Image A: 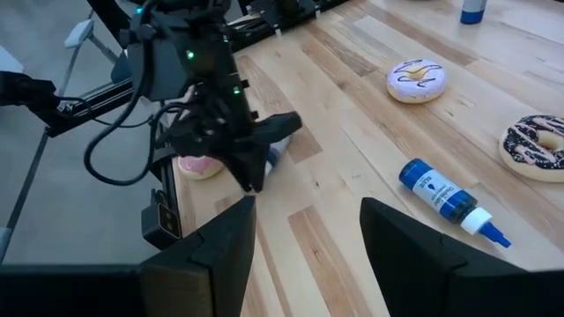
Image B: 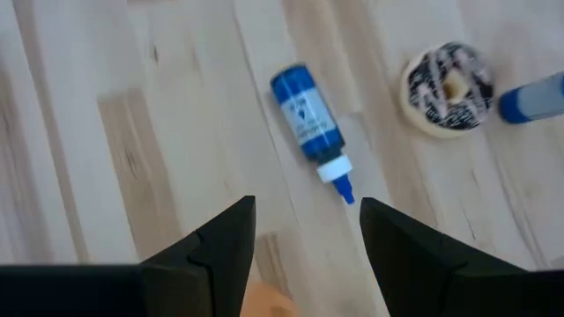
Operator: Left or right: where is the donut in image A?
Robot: right
